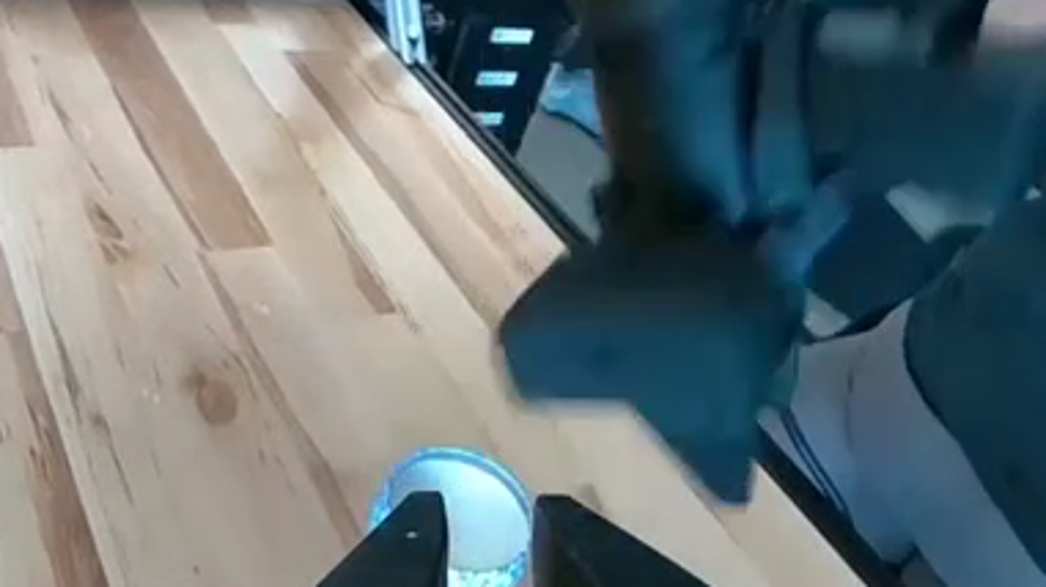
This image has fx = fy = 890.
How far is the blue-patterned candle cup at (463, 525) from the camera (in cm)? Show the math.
Actual size ≈ 6.4 cm
Edge pixels: (406, 462), (518, 586)
Apparent size = √((518 − 406)² + (586 − 462)²) = 167 px
Distance = focal length × actual size ÷ apparent size = 890 × 6.4 ÷ 167 = 34.1 cm
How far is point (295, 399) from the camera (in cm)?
40.0
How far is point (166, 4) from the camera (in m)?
0.65
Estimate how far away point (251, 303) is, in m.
0.44
